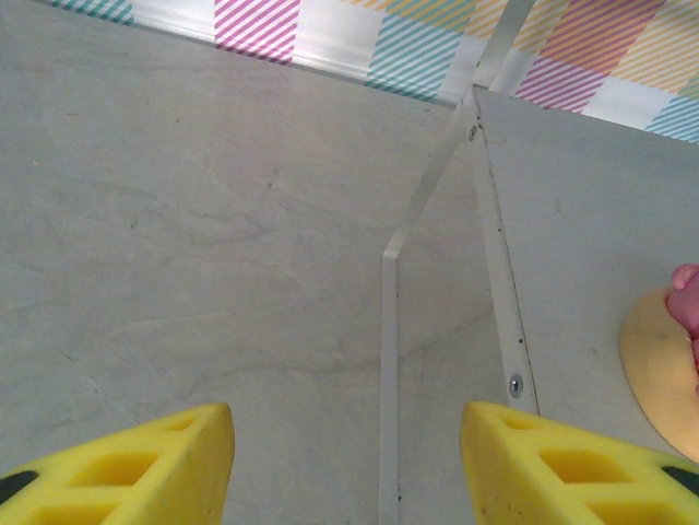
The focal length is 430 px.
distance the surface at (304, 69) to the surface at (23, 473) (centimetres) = 49
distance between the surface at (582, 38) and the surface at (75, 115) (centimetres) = 51
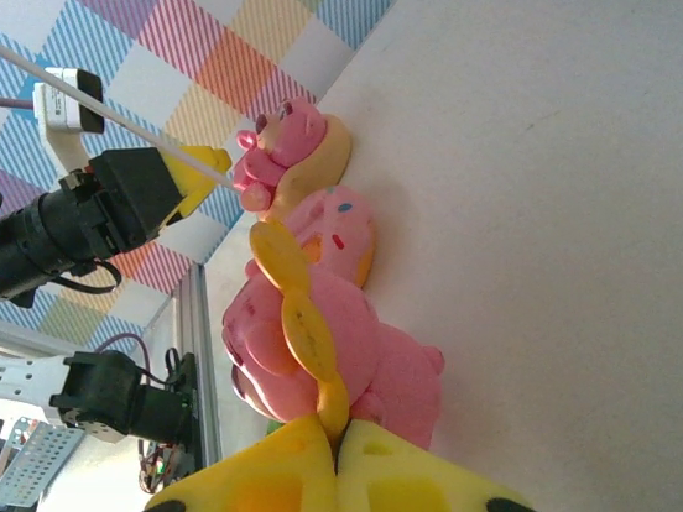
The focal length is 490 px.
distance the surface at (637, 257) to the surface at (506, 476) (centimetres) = 6
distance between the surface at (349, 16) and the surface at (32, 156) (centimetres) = 50
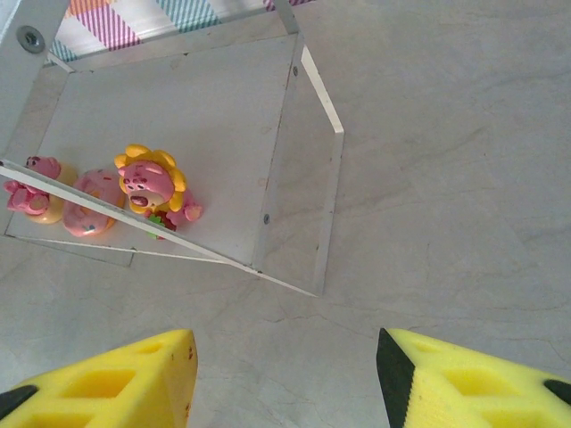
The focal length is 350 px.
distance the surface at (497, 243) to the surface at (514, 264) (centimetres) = 2
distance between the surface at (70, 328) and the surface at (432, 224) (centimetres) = 50
